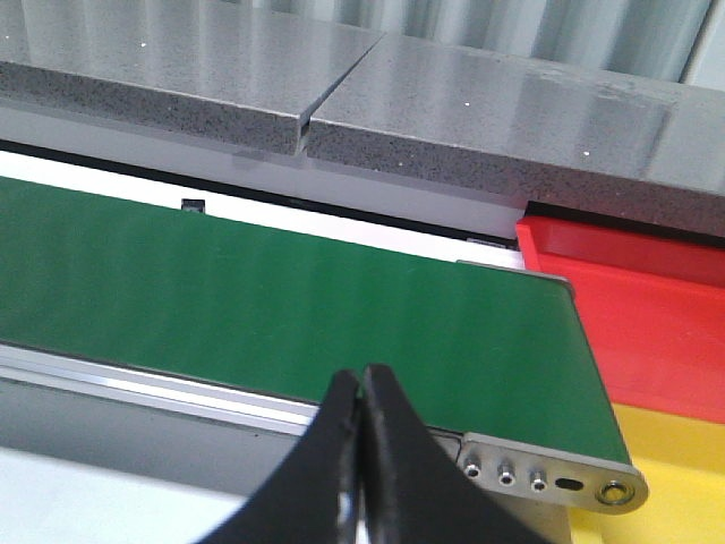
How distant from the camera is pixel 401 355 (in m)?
0.283

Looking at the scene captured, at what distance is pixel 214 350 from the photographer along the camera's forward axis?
26.6cm

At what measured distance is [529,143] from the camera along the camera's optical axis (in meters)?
0.536

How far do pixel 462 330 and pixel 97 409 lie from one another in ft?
0.613

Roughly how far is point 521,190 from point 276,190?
0.238m

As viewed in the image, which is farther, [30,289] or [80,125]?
[80,125]

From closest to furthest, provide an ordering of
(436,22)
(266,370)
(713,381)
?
(266,370), (713,381), (436,22)

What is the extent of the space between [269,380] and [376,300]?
0.292 ft

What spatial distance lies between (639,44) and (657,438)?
916mm

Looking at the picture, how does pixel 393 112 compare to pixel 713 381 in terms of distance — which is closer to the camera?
pixel 713 381

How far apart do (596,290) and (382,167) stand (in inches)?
8.78

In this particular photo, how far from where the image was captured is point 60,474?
279 millimetres

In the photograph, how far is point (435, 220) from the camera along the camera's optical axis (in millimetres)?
555

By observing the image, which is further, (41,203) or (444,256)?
(444,256)

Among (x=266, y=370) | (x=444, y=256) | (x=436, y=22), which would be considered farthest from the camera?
(x=436, y=22)

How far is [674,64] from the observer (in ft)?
3.377

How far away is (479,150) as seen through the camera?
0.500m

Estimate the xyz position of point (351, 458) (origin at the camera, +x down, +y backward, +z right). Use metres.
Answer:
(0.029, -0.081, -0.001)

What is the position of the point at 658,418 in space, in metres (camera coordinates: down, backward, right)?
(0.093, -0.329, 0.175)

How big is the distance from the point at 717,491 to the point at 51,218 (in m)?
0.427

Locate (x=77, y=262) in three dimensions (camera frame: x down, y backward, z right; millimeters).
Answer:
(2, -312, -156)

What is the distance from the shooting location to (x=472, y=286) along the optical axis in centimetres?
34.8

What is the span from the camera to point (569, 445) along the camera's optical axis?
24.6 centimetres
